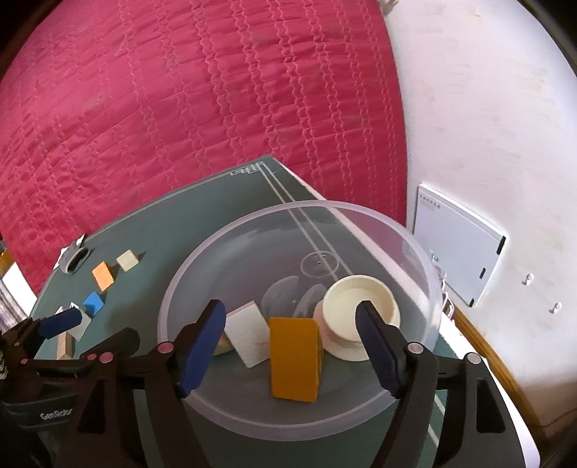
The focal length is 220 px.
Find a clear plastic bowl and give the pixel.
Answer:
(415, 248)

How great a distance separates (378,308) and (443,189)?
713 millimetres

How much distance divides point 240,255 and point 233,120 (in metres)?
0.432

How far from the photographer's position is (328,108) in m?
0.545

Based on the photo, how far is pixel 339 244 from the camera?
23.2 centimetres

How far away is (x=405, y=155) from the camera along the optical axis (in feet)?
2.286

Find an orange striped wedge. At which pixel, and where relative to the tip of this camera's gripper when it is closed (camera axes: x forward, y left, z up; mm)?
(294,358), offset (-9, -2, -32)

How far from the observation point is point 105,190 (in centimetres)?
46.4

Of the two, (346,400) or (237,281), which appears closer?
(346,400)

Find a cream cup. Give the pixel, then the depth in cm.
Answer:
(341, 311), 14.3 cm

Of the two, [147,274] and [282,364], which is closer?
[282,364]

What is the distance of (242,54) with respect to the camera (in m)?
0.406

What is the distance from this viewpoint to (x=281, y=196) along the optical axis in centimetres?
35.1

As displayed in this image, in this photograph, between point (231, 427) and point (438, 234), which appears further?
point (438, 234)

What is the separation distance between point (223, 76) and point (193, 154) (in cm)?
22.6

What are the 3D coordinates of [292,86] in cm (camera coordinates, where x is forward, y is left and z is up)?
(48.8, -0.9, 42.2)

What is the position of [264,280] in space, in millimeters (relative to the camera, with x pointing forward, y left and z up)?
(212, 24, -36)

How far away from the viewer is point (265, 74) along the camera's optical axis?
453 millimetres

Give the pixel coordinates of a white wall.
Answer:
(487, 126)

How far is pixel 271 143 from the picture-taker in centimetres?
56.0

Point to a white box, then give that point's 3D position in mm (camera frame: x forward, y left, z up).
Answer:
[456, 245], at (612, -582, -6)

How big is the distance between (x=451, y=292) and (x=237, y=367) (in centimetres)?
87.4
